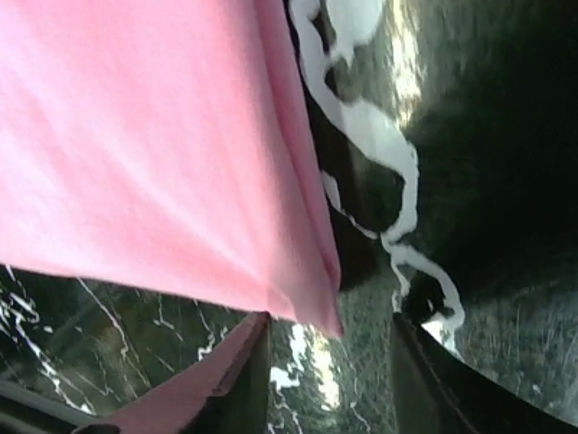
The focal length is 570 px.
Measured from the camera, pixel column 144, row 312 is 218 millimetres away.
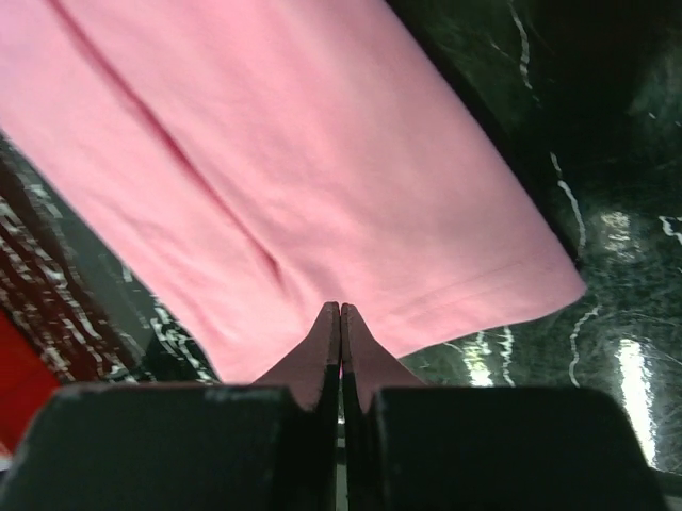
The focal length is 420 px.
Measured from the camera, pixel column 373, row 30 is 139 millimetres away.
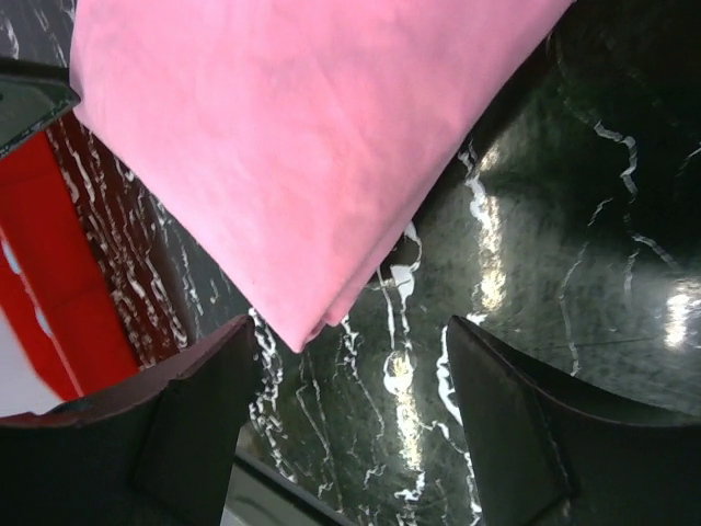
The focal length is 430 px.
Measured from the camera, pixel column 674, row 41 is 124 millimetres away.
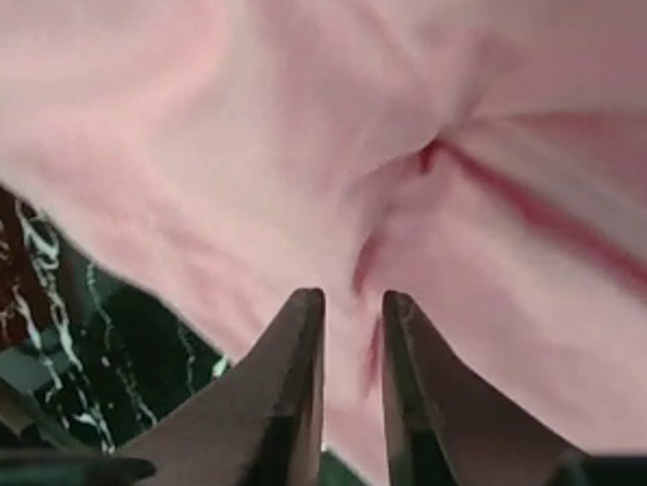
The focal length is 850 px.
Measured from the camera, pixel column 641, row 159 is 140 millimetres away.
